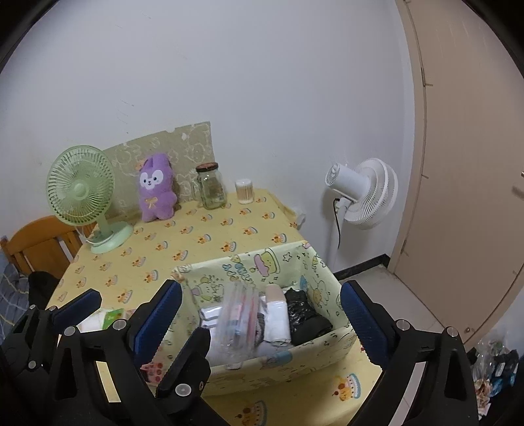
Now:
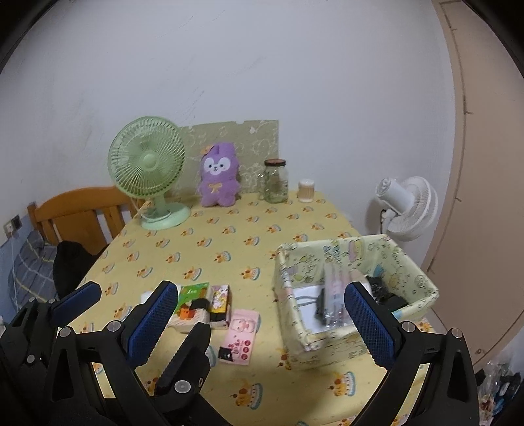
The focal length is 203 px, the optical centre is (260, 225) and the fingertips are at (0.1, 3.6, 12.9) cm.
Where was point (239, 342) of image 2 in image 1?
[153, 364]
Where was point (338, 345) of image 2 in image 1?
[218, 382]
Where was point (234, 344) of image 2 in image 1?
[149, 367]
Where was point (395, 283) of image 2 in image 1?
[318, 300]
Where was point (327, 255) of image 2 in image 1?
[229, 273]
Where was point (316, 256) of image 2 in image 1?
[217, 276]
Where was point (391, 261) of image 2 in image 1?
[311, 273]
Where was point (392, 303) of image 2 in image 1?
[308, 328]
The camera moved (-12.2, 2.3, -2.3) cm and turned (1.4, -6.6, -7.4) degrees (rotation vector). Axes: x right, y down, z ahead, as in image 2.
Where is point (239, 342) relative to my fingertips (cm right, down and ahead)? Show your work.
Same point in image 1: (153, 364)
Lens distortion: too large to triangulate
Estimated depth ≈ 24.0 cm
Right of the camera ≈ -2.8 cm
Down from the camera ≈ 15.7 cm
Offset = (right, down, depth) - fingertips = (-2.8, 15.7, 24.0) - (0.1, 3.6, 12.9) = (-2.9, 12.1, 11.1) cm
Is that point where the fingertips would close? no
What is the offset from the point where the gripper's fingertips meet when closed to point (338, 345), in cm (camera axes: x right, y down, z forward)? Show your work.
Same point in image 1: (218, 382)
Lens distortion: too large to triangulate
Estimated depth ≈ 17.0 cm
Right of the camera ≈ 8.0 cm
Down from the camera ≈ 12.2 cm
Offset = (right, down, depth) - fingertips = (8.0, 12.2, 17.0) - (0.1, 3.6, 12.9) = (7.9, 8.6, 4.1) cm
Is that point where the fingertips would close? no
